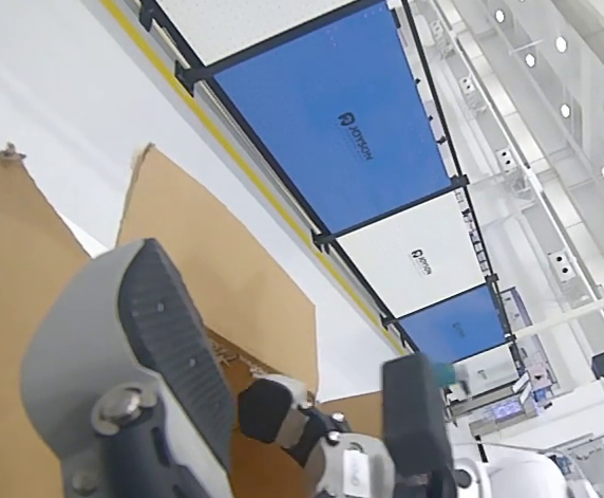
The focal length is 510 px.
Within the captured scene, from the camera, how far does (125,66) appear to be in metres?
2.122

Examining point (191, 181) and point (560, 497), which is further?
point (191, 181)

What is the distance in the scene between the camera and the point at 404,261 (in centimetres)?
396.1

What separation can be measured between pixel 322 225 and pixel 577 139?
5145mm

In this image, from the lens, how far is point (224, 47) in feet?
8.316

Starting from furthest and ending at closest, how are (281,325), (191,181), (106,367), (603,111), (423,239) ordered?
(603,111) > (423,239) > (281,325) > (191,181) > (106,367)

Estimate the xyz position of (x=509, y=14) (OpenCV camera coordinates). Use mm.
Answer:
(3111, -3621, 7228)

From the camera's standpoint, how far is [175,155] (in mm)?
2246

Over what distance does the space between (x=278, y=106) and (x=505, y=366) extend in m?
4.545

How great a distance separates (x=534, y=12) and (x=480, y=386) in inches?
211.25

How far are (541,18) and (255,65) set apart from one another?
5962mm

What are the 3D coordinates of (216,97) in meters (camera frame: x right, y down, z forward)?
(-0.430, -0.783, 2.760)

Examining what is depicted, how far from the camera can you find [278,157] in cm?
307.5

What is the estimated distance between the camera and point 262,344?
1.654 feet

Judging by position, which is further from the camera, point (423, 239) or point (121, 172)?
point (423, 239)

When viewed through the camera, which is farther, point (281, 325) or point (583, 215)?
point (583, 215)

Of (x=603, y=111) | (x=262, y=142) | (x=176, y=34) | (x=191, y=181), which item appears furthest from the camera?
(x=603, y=111)

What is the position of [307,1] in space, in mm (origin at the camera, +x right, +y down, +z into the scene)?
(24, -1149, 2382)

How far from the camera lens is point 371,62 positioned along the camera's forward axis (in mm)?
2632

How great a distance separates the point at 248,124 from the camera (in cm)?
288.1

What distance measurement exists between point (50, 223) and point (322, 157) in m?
2.867

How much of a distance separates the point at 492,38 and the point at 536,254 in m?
3.492

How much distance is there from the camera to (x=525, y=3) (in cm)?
688.2
